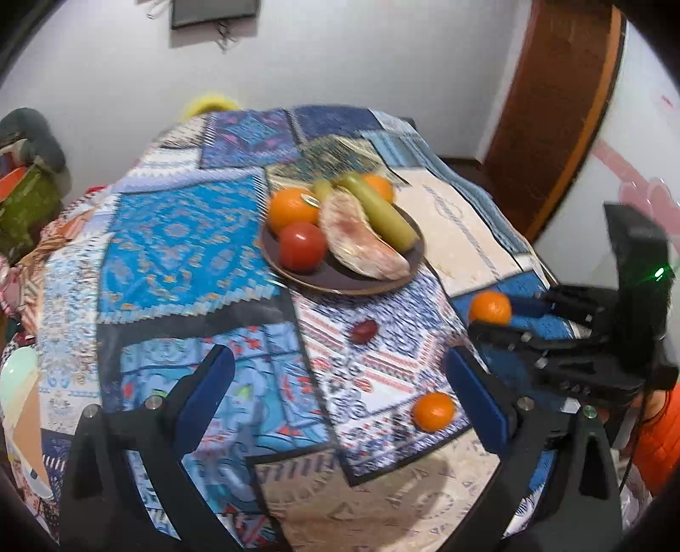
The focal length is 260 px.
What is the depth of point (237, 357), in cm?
20.3
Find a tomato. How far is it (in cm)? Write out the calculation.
Location: (303, 246)
Edges: (302, 222), (302, 272)
Span in pixels = 272 - 222 = 50 px
Actual span ≈ 4.8 cm
Depth = focal length * actual span / span in pixels = 260 * 4.8 / 50 = 25.0 cm
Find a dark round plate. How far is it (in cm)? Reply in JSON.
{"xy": [331, 277], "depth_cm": 26.7}
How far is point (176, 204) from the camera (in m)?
0.320
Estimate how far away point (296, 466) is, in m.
0.148
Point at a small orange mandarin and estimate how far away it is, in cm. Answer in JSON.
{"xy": [433, 411], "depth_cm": 16.8}
